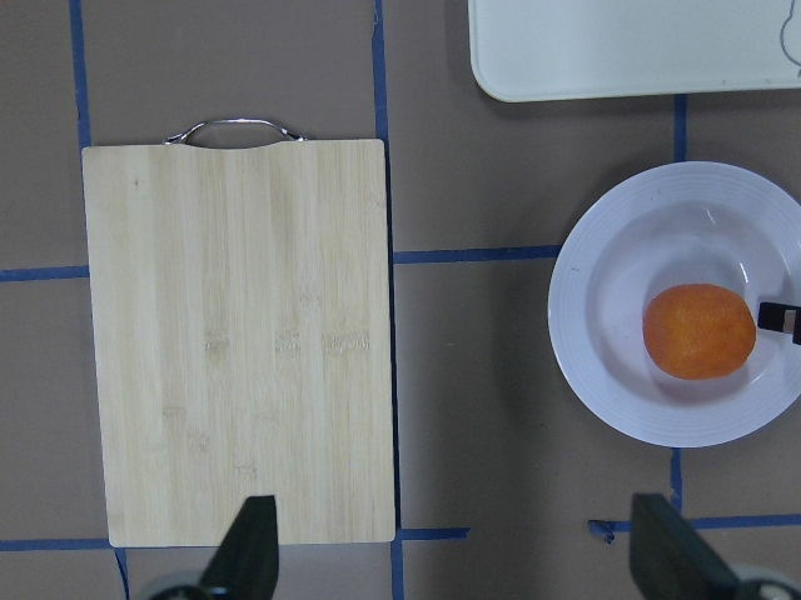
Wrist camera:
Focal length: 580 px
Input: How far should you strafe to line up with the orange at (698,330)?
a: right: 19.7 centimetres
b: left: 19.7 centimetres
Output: a
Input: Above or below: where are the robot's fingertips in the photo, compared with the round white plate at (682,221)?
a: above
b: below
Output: b
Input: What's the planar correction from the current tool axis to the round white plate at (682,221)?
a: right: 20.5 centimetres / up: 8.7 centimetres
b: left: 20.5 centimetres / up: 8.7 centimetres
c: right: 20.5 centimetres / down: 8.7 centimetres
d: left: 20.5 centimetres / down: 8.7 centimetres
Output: a
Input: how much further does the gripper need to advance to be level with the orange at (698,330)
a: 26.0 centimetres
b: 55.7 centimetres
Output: a
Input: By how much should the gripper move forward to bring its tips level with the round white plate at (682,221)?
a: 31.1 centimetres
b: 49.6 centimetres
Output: a
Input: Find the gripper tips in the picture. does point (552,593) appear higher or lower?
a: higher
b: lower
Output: b
